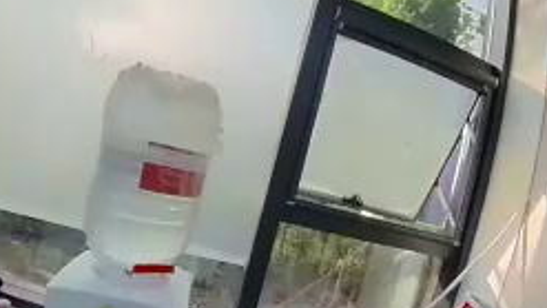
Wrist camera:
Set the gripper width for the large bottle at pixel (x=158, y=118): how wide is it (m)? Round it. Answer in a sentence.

From the image, the width of the large bottle at pixel (x=158, y=118) is estimated at 0.22 m.

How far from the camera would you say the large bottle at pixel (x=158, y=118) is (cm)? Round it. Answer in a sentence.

Seen from the camera, the large bottle at pixel (x=158, y=118) lies at a depth of 64 cm.

